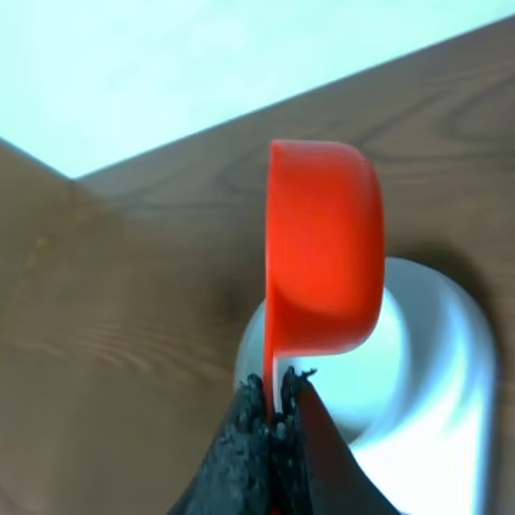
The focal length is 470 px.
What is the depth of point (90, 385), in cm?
58.4
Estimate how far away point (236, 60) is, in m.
0.525
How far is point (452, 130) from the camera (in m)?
0.387
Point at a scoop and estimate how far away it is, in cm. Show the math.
Pixel: (325, 206)
Endpoints: (266, 276), (382, 279)
Apparent size = sqrt((382 - 266)^2 + (279 - 276)^2) = 116 px
Real size: about 2.4 cm
Depth = focal length * real size / apparent size = 470 * 2.4 / 116 = 9.7 cm
